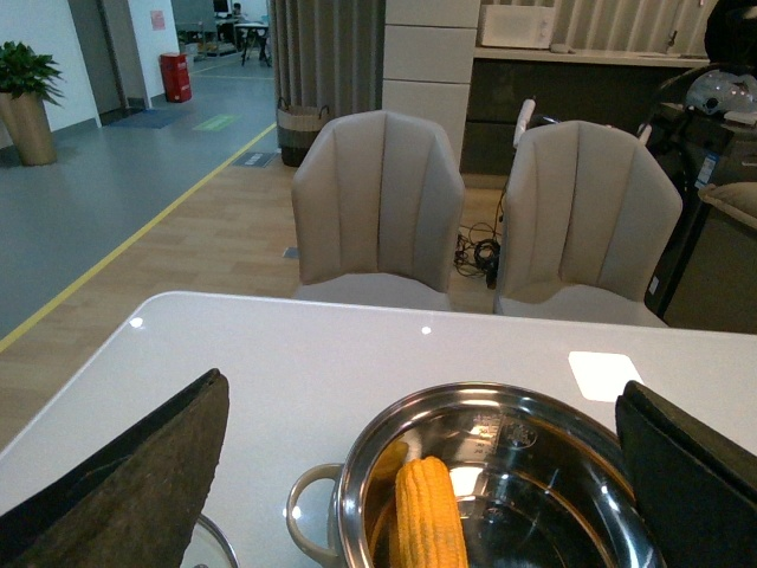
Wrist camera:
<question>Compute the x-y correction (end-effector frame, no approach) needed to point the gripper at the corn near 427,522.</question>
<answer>right by 29 millimeters; down by 251 millimeters</answer>
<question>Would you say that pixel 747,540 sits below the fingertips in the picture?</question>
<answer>yes</answer>
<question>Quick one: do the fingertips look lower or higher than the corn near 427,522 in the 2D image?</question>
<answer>higher</answer>
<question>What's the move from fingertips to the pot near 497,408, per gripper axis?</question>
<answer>right by 95 millimeters; down by 223 millimeters; forward by 224 millimeters</answer>
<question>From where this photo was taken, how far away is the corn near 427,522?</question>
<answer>346 millimeters</answer>
